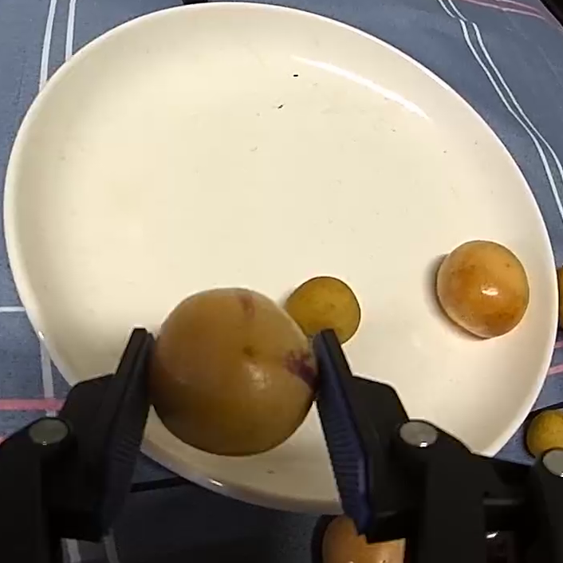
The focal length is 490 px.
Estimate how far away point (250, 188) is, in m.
0.23
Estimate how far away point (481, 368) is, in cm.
19.5
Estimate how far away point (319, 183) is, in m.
0.24
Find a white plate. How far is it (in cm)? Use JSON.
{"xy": [206, 146], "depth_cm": 23.4}
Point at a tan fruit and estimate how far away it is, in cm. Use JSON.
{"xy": [233, 365], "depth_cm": 9.9}
